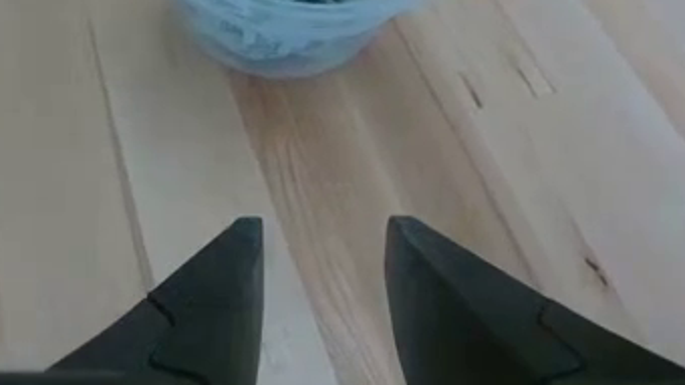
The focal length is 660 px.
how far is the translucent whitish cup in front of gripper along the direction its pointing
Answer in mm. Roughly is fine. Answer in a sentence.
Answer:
That'd be 108 millimeters.
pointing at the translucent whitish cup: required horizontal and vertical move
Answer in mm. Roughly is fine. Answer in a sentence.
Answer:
Move 7 millimeters left and 10 millimeters up.
